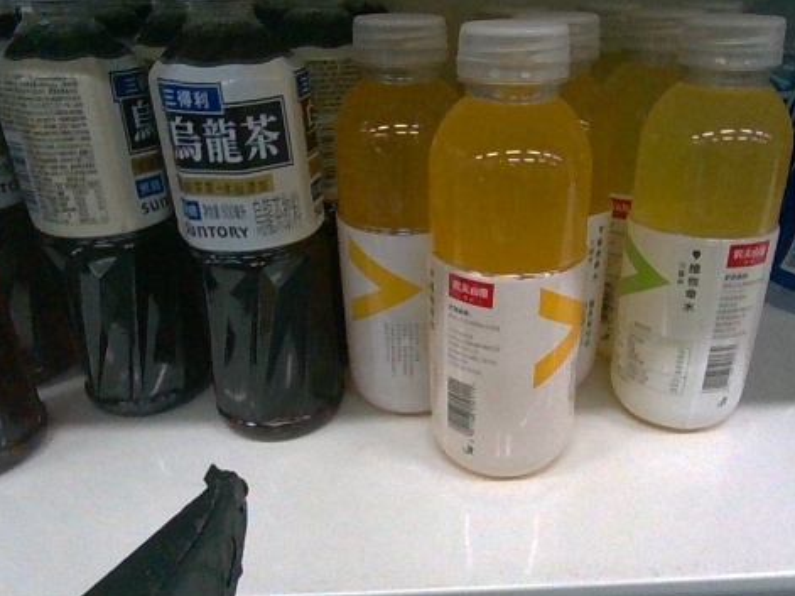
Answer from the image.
the yellow bottles @ (x=512, y=254) ↔ the tea bottles @ (x=252, y=254) distance: 4 in.
longest side of the yellow bottles @ (x=512, y=254): 7 in.
the yellow bottles @ (x=512, y=254) width estimate: 2 in.
the yellow bottles @ (x=512, y=254) distance to camera: 10 in.
